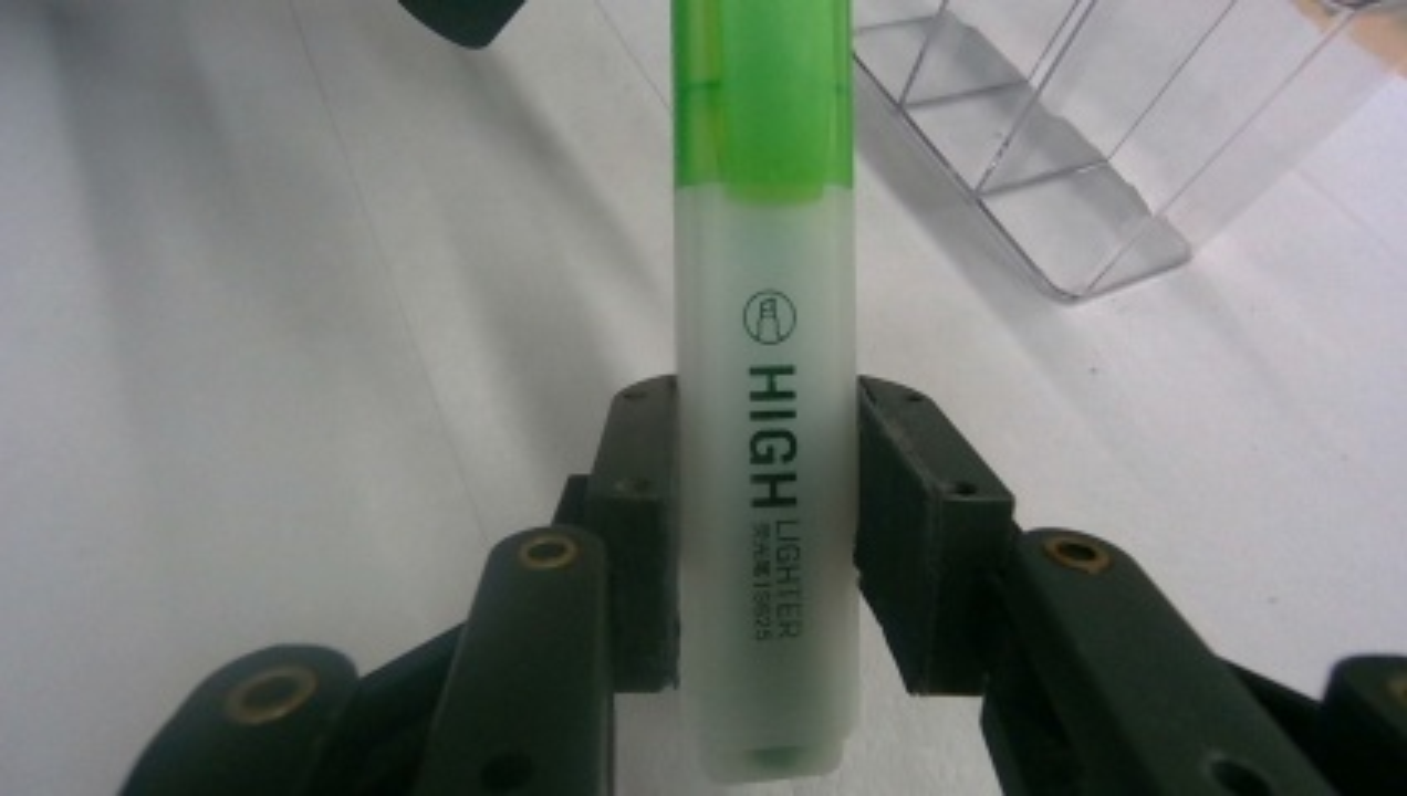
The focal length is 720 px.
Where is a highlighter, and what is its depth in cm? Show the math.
Pixel: (764, 150)
Endpoints: (677, 391), (852, 389)
Span in the image = sqrt((852 - 677)^2 + (391 - 389)^2) = 175 px
Real span ≈ 2.0 cm
Depth = focal length * real span / span in the image = 720 * 2.0 / 175 = 8.2 cm
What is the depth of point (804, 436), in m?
0.081
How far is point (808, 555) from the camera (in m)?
0.083
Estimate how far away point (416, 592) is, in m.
0.137
